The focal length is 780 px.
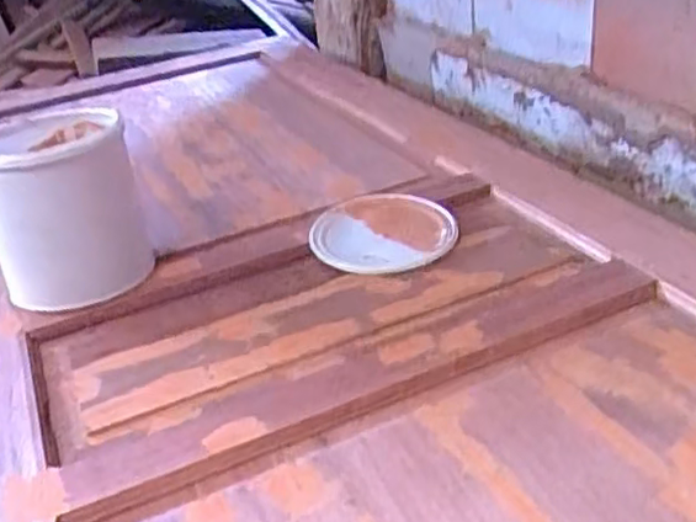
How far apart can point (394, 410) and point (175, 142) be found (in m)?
0.890

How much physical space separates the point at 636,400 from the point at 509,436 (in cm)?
12.0

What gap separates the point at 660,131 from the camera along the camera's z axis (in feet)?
3.813

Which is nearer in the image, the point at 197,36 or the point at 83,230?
the point at 83,230

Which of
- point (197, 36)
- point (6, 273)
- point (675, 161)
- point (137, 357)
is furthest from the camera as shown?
point (197, 36)

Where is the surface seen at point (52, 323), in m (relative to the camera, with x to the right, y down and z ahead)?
(-0.342, 0.072, 0.899)

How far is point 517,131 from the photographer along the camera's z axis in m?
1.464

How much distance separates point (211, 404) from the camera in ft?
2.456

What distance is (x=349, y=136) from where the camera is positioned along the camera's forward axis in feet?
4.536

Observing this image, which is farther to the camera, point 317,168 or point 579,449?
point 317,168

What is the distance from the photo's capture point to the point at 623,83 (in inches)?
48.90

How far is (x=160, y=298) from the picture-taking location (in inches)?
36.95

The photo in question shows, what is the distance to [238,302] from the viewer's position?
92.2 centimetres

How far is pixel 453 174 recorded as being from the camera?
1135mm

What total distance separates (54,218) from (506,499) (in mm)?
631

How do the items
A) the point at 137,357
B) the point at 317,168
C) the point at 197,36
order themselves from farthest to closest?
the point at 197,36
the point at 317,168
the point at 137,357

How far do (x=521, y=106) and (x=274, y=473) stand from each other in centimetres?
96.7

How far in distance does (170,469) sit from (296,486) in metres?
0.114

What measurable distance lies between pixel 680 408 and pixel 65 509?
52.0cm

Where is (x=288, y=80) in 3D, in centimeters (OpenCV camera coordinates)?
(-12.9, -39.2, 170.2)

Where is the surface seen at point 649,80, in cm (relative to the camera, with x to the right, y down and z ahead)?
(46.4, -27.7, 121.6)

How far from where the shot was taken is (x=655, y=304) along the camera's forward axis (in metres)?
0.804
